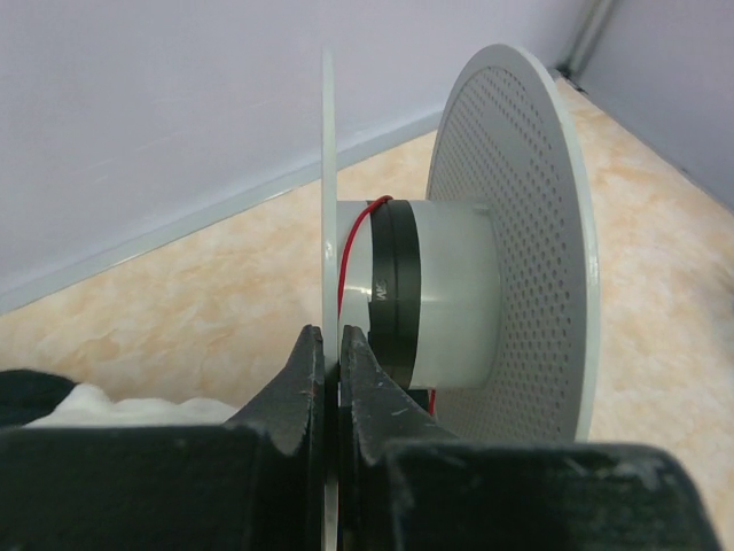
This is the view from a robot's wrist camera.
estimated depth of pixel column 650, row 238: 54.2 cm
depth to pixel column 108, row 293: 46.1 cm
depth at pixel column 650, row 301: 49.9 cm
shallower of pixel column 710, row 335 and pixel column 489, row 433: pixel column 489, row 433
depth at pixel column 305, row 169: 56.7 cm
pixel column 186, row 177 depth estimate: 49.6 cm
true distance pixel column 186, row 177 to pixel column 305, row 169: 13.6 cm
